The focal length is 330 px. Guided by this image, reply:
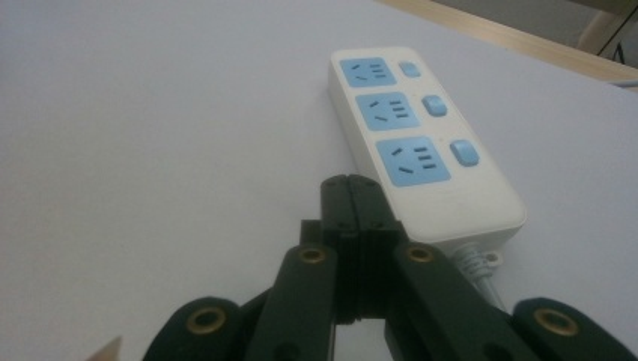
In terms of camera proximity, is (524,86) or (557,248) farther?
(524,86)

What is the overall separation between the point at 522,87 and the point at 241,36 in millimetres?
260

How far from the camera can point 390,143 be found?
0.623 ft

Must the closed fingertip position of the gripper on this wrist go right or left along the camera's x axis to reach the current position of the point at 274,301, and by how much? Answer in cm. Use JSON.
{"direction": "left", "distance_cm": 1.7}

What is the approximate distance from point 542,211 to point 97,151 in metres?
0.292

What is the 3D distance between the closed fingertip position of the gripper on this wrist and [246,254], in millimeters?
87

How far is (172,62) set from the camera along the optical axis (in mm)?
277

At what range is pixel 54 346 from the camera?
0.475ft

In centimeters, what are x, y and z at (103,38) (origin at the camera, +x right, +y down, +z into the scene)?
(-19.4, -12.8, 29.3)

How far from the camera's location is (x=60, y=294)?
158mm

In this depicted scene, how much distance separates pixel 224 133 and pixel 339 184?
0.458 feet

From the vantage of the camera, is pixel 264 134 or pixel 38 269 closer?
pixel 38 269

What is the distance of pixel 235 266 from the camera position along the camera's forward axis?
172 mm

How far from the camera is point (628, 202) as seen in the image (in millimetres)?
217

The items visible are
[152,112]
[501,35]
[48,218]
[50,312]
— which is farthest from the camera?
[501,35]

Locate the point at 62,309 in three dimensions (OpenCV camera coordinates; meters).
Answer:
(-0.122, 0.061, 0.154)

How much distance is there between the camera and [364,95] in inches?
8.50

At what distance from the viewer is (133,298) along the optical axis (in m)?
0.159

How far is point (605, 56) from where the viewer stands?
120.6 centimetres

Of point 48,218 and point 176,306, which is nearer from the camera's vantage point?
point 176,306

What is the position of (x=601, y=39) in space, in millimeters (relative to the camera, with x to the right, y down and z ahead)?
(1082, -538, 1246)

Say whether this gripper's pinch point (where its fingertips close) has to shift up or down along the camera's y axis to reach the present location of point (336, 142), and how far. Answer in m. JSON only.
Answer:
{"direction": "up", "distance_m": 0.034}

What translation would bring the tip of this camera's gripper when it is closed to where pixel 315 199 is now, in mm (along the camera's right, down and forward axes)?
(-11, 5, 89)

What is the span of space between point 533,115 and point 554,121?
1.7 cm

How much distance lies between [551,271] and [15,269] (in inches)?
11.22

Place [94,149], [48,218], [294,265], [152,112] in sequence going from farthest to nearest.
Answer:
[152,112], [94,149], [48,218], [294,265]

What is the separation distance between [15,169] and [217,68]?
15.4cm
